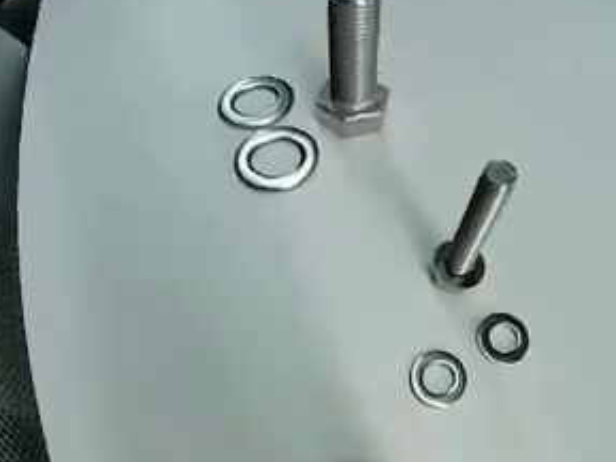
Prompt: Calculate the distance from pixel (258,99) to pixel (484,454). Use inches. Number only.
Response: 7.2

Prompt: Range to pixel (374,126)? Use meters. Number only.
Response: 0.194

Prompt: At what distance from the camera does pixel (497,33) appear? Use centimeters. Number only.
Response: 24.3

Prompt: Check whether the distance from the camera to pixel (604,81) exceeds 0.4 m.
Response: no

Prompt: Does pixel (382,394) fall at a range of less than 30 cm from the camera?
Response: yes

